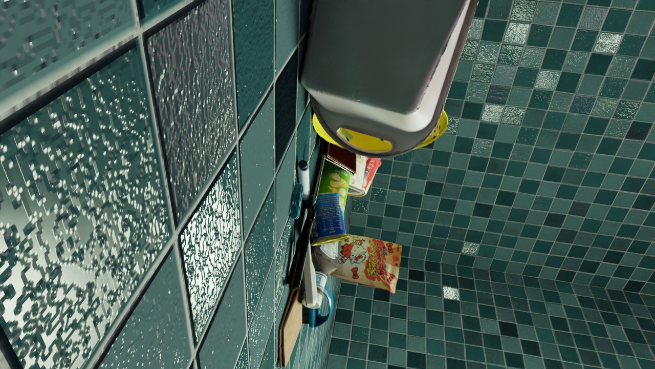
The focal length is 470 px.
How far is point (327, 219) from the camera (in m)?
0.82
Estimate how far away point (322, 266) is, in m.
0.93
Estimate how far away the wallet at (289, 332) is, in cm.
83.6
